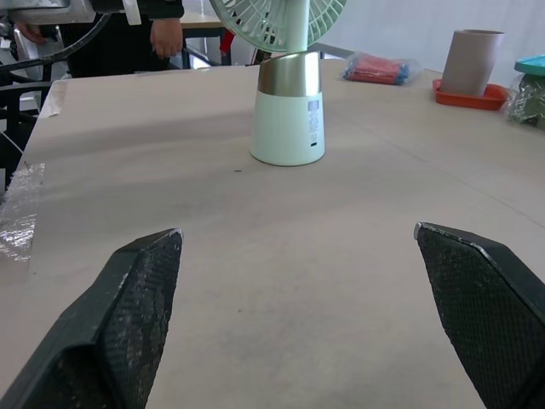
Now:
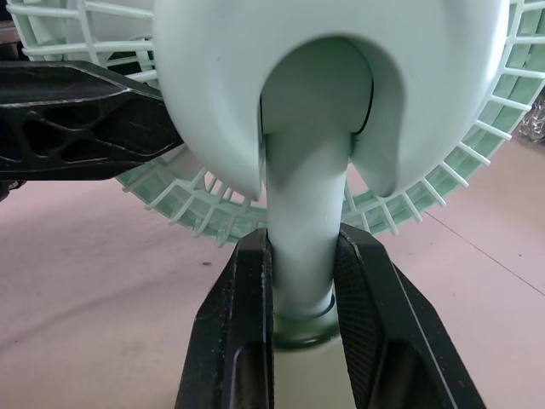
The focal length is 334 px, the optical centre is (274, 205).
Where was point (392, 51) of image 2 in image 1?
out of view
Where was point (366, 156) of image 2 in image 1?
out of view
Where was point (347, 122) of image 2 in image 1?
out of view
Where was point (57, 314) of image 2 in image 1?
[130, 187]
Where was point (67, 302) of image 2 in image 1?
[136, 183]
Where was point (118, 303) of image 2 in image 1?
[173, 185]
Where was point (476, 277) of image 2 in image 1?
[451, 190]
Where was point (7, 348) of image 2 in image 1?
[97, 200]
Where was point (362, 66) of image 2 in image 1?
out of view
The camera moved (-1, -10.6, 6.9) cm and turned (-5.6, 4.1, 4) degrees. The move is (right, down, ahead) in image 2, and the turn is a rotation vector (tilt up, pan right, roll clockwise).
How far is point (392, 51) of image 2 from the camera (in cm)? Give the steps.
Same point in image 1: out of view, so can't triangulate
Depth by eye: about 5.0 cm
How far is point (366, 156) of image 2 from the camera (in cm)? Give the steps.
Same point in image 1: out of view, so can't triangulate
Depth by eye: about 6.5 cm
